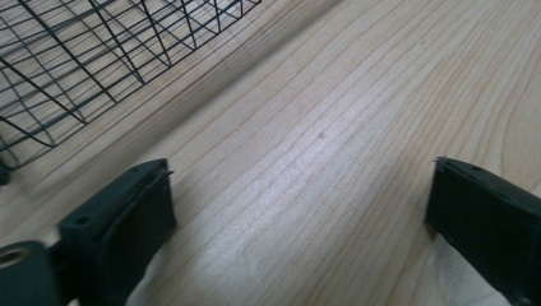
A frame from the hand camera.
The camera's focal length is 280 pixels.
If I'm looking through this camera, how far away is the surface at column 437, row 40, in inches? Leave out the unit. 5.0
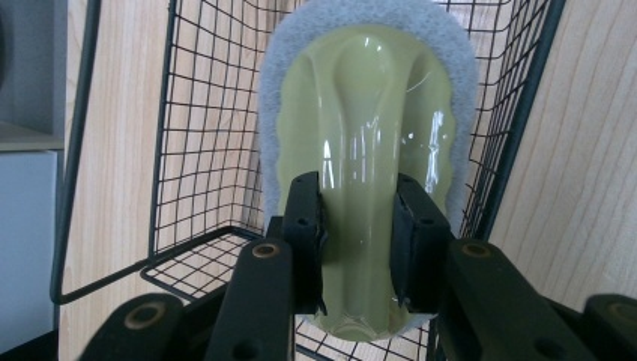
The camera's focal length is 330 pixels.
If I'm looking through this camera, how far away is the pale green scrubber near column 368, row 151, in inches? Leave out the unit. 3.4
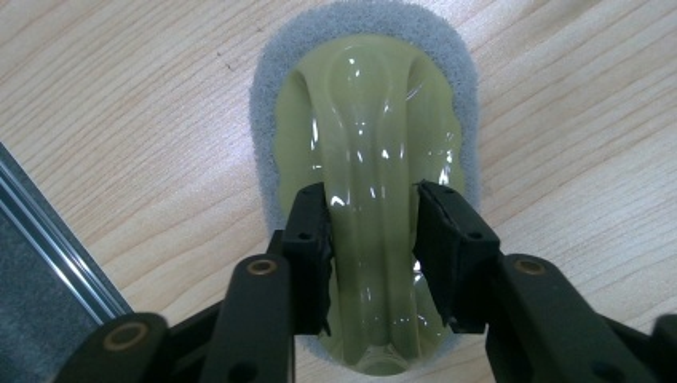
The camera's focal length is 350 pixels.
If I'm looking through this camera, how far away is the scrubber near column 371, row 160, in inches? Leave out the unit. 3.5
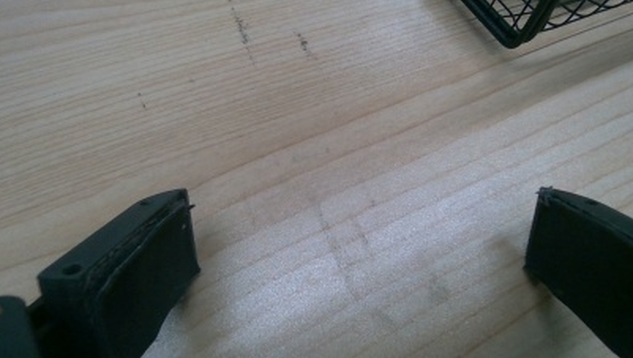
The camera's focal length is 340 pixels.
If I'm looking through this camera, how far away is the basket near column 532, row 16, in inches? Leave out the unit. 4.3
